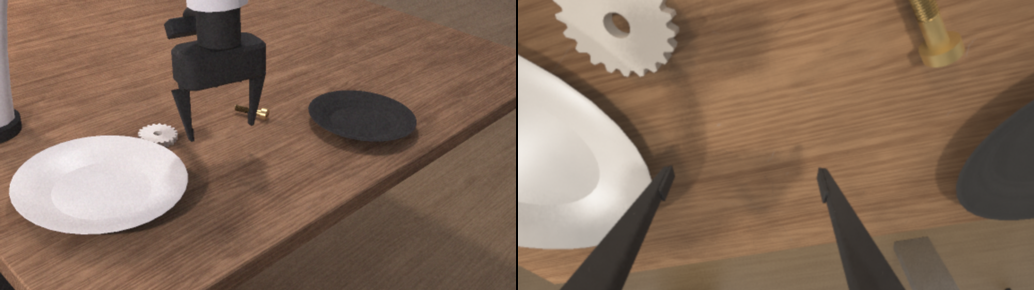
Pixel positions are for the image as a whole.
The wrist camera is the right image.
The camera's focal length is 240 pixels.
Checking alignment with the bolt: does the arm go left or right? Use a full sentence.
Answer: In the photo, the bolt is found to the right of the gripper.
In which lateral direction, left or right, does the plate at pixel <553, 161> sit relative to the gripper? Use a full sentence.
Answer: To reach the plate at pixel <553, 161>, the hand has to go left.
what is distance of the plate at pixel <553, 161> to the camera
Use a full sentence.
Answer: The plate at pixel <553, 161> has a depth from the camera of 7.1 inches.
distance camera the bolt
Use a full sentence.
Answer: From the look of it, the bolt is 4.6 inches from the camera.
